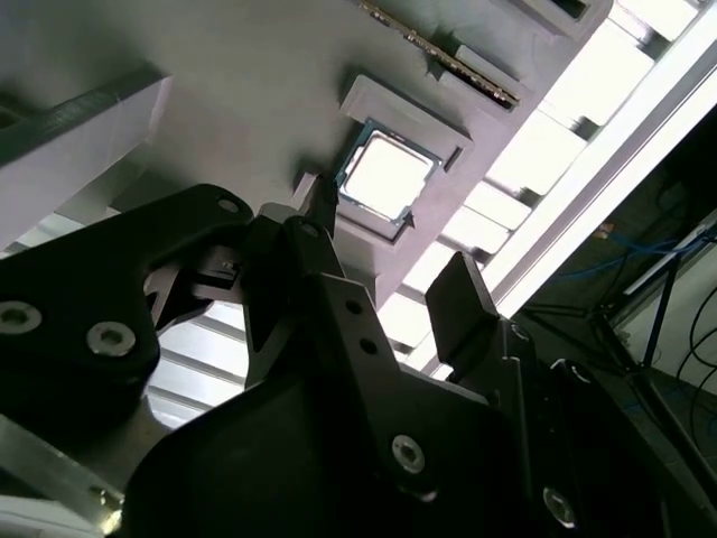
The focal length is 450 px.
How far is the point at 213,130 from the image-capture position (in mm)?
199

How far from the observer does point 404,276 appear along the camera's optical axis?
0.801ft

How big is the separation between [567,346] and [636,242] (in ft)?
1.271

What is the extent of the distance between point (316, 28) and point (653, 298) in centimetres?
125.3

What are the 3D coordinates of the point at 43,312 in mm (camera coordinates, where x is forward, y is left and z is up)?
(65, 46, -7)

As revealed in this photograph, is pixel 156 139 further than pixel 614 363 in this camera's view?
No

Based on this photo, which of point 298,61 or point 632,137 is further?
point 632,137

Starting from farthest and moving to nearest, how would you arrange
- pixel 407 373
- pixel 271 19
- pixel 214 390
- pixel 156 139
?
pixel 214 390, pixel 156 139, pixel 271 19, pixel 407 373

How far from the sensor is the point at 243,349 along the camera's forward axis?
28.5 cm

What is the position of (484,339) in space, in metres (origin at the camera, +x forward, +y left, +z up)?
(0.127, -0.037, -0.021)

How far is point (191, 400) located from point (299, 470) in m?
0.284

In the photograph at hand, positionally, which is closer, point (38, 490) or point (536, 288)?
point (38, 490)

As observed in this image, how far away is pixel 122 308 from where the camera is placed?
0.235ft

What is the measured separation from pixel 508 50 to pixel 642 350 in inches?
52.28

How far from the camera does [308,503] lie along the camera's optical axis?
0.060 metres

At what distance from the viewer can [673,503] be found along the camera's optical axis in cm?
8.5

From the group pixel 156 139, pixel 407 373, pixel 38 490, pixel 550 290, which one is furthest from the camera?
pixel 550 290

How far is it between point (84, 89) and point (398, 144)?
0.137 m

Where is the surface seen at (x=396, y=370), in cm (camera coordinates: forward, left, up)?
(8.1, -0.7, -1.9)

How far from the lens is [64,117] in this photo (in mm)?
131

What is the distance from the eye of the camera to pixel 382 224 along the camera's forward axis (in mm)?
214

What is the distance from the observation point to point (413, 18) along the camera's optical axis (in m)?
0.173
